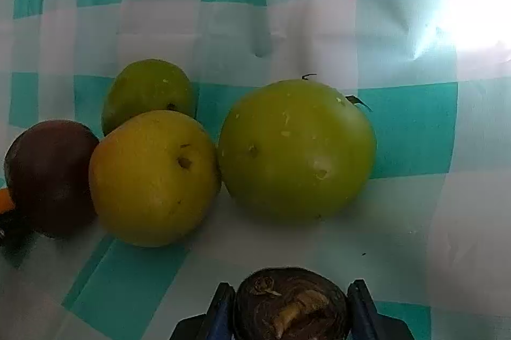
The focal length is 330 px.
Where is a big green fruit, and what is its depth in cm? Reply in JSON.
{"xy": [294, 149], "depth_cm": 11.7}
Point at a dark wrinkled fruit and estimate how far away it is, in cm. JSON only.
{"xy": [292, 324], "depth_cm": 9.9}
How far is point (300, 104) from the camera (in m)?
0.118
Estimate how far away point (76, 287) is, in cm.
14.2
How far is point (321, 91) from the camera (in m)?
0.122
